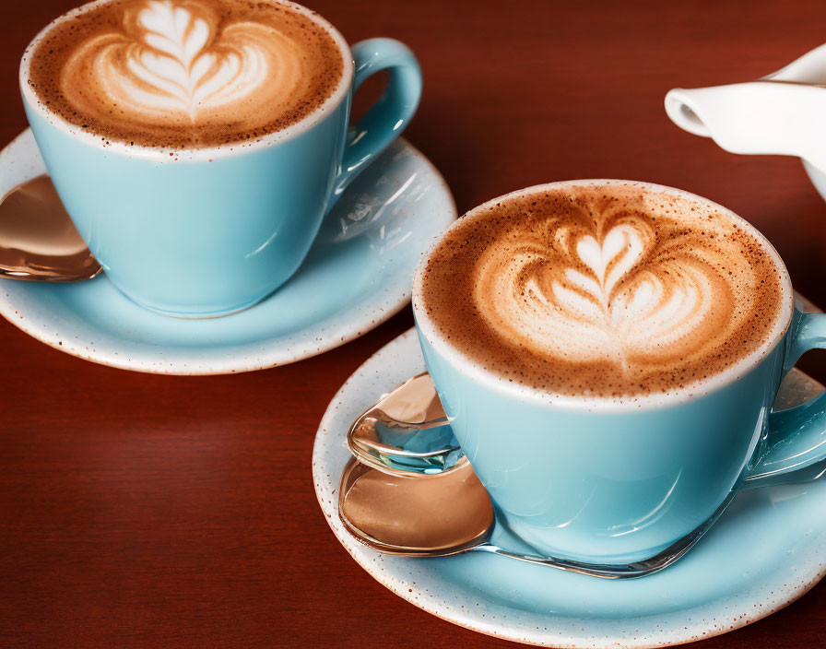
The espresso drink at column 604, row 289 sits 14.2 in from the camera.
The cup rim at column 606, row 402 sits 12.7 in from the camera.
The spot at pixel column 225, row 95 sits 17.5 in from the camera.
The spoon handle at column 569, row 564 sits 14.3 in from the camera.
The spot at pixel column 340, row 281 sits 18.7 in from the camera.
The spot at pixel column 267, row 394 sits 16.9 in from the camera.
